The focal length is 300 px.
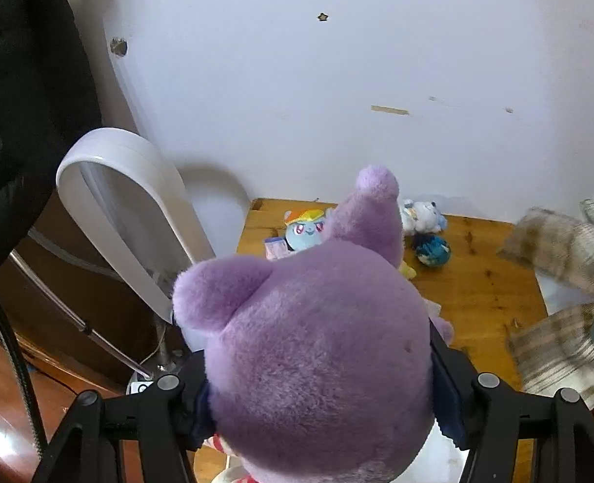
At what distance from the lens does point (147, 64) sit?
405 millimetres

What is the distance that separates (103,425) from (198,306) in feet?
0.159

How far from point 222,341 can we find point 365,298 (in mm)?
44

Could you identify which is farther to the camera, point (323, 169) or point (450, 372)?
point (323, 169)

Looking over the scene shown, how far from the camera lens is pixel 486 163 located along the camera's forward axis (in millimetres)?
431

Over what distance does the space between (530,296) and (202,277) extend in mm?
552

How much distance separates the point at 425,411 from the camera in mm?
77

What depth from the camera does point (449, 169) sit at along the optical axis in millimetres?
464

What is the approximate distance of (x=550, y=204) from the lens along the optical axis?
1.506ft

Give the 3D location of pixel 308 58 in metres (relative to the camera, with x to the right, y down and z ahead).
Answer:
(0.011, -0.270, 0.383)

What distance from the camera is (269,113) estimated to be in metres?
0.462

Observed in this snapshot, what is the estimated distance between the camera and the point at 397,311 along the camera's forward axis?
0.085 m

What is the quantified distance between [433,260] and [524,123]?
0.954 ft

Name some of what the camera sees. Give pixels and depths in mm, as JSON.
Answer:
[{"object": "purple plush toy", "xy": [319, 372], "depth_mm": 73}, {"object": "white plush", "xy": [422, 216], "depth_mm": 486}, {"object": "blue ball toy", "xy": [431, 249], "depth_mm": 461}, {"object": "wooden table", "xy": [485, 289], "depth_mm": 428}, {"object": "blue pony plush", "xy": [304, 228], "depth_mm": 470}]

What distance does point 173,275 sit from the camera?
867mm

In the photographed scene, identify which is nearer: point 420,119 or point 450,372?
point 450,372

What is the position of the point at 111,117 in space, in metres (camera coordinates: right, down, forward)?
(-0.387, -0.252, 0.493)
